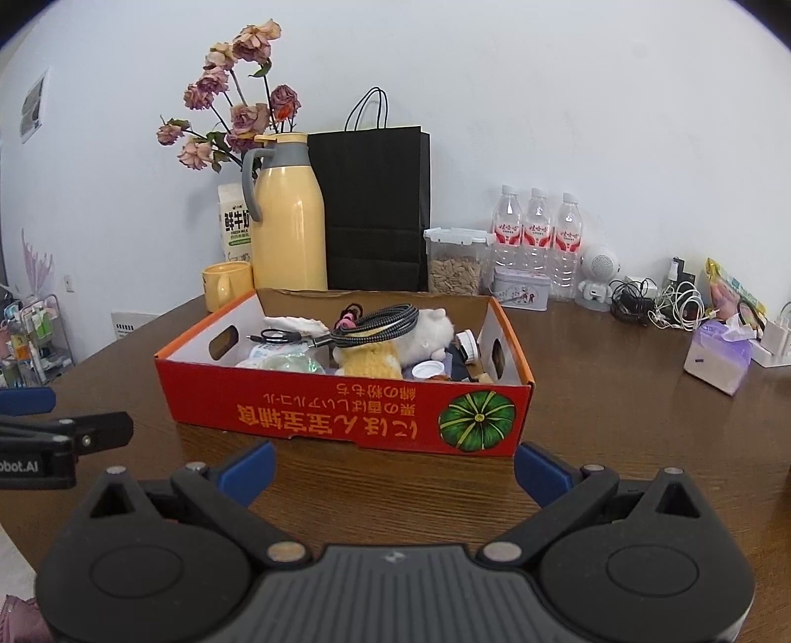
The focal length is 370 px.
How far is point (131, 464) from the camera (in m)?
0.258
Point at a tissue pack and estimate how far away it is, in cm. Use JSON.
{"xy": [704, 360], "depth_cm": 39.1}
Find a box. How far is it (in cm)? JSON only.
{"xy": [366, 411], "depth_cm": 27.9}
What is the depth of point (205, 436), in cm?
30.4
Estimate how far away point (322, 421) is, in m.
0.289
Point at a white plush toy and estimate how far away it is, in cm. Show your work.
Position in the image: (426, 340)
Edges: (393, 341), (453, 331)
Apparent size = √((453 − 393)² + (341 − 331)²) = 61 px
Physical size ≈ 6.2 cm
Distance = focal length × physical size ÷ apparent size = 370 × 6.2 ÷ 61 = 37.6 cm
